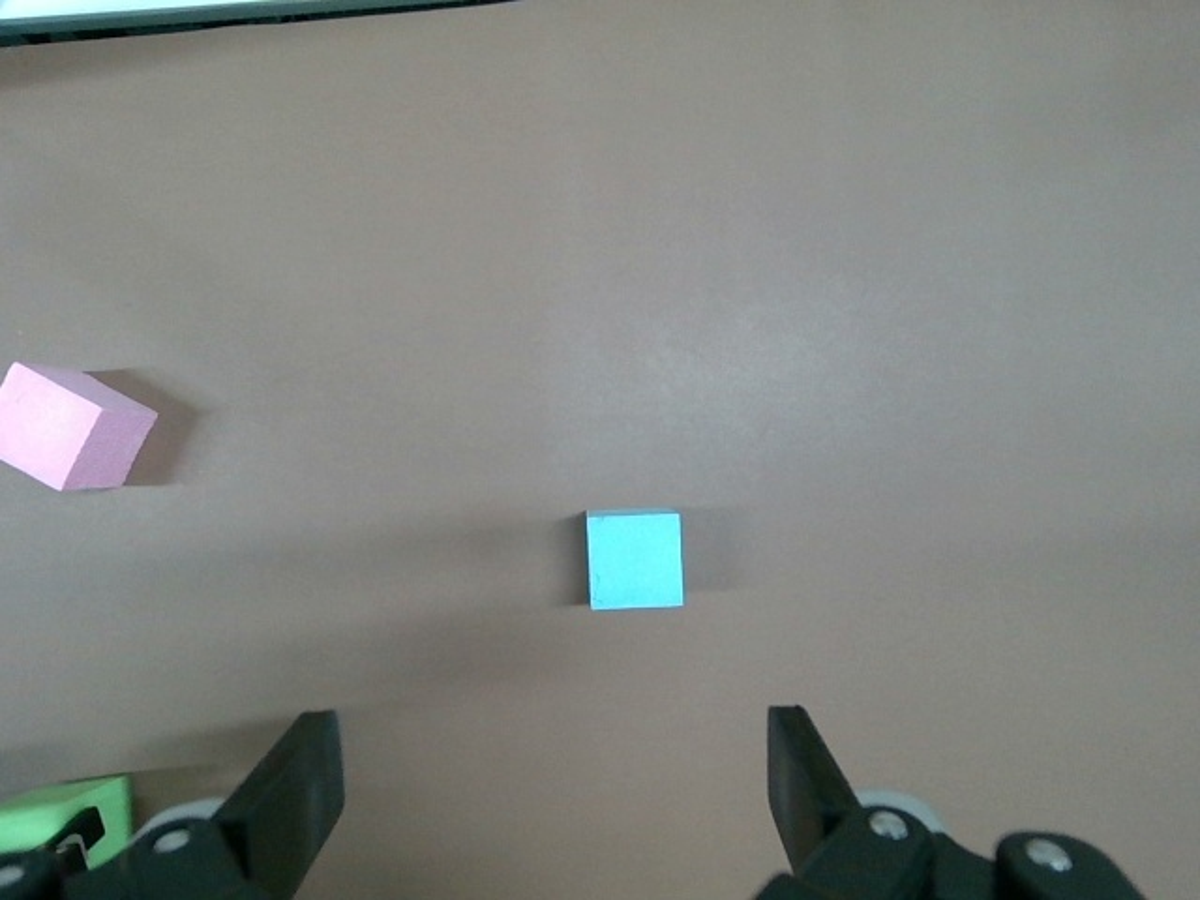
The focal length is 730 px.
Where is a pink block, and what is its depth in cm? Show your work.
Position in the image: (70, 428)
Edges: (38, 480), (91, 377)
Span in the image = sqrt((91 - 38)^2 + (480 - 377)^2) = 116 px
True span: about 7.7 cm
Distance = focal length * true span / span in the image = 730 * 7.7 / 116 = 48.5 cm
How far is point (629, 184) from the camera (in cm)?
51.7
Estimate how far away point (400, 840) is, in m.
0.516
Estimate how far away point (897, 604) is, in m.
0.518
